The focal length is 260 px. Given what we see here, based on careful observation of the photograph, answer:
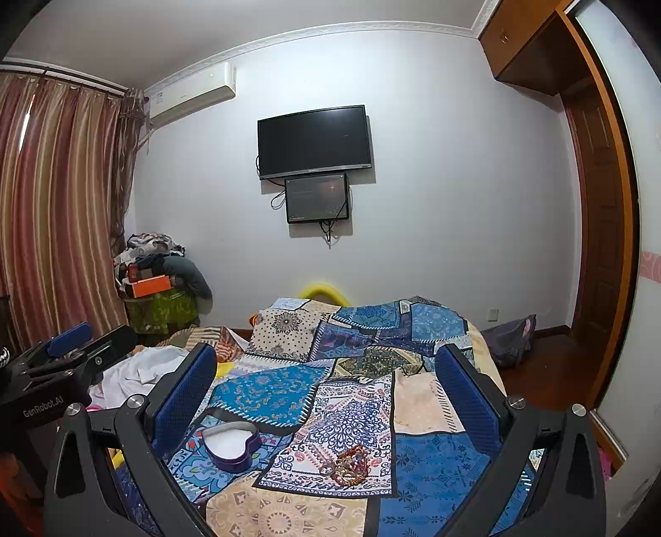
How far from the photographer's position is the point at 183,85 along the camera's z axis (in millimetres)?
1481

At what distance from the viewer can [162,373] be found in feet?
2.555

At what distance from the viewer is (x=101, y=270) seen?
1347mm

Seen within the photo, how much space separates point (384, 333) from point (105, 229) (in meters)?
2.082

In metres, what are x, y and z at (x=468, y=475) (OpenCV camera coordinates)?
(0.183, 0.267, 0.219)

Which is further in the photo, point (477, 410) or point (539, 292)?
point (539, 292)

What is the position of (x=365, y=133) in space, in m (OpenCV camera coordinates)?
(0.223, -0.844, 1.460)

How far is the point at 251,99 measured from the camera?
5.141ft

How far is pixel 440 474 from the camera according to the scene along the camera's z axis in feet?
0.763

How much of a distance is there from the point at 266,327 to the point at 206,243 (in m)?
1.243

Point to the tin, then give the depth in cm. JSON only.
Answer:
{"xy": [231, 446], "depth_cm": 32.0}

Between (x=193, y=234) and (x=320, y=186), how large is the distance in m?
1.058

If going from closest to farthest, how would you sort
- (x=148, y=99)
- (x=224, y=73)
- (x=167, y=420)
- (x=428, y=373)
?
1. (x=167, y=420)
2. (x=428, y=373)
3. (x=224, y=73)
4. (x=148, y=99)

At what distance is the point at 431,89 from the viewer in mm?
1388

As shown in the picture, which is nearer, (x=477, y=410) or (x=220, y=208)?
(x=477, y=410)

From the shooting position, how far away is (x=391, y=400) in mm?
414

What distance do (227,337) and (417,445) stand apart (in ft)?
3.570

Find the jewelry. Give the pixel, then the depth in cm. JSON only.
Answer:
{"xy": [347, 465], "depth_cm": 27.5}

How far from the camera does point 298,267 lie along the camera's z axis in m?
1.742
